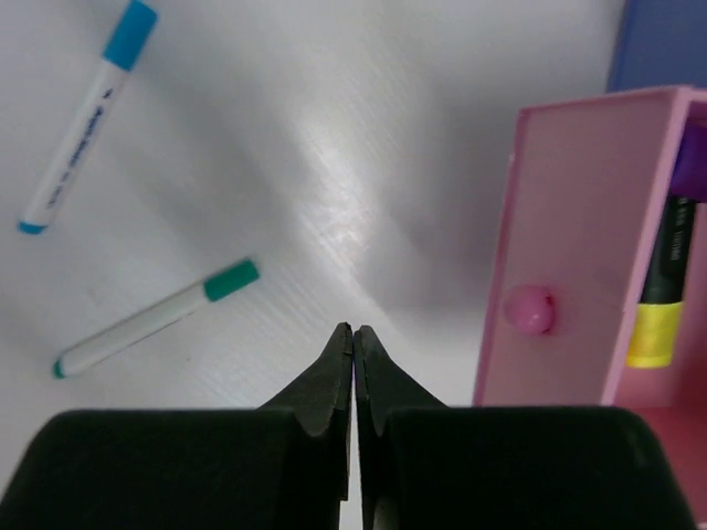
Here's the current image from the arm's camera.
Give the depth of the point at (261,426) relative to the camera.
A: 16 millimetres
B: 33 millimetres
=> B
Find the depth of the point at (204,41).
A: 358 millimetres
B: 205 millimetres
=> B
Which is closer: the point at (433,363), the point at (506,81)?
A: the point at (433,363)
B: the point at (506,81)
=> B
please estimate depth for the point at (425,99)
A: 236 millimetres
B: 154 millimetres
C: 361 millimetres
D: 101 millimetres
=> A
Of the point at (414,337) and the point at (29,229), which has the smaller depth?
A: the point at (414,337)
B: the point at (29,229)
=> B
Not the pixel distance, the real one: how far is the point at (433,363) from the point at (261,426)?
A: 126 millimetres
B: 1235 millimetres
C: 269 millimetres
D: 576 millimetres
=> C
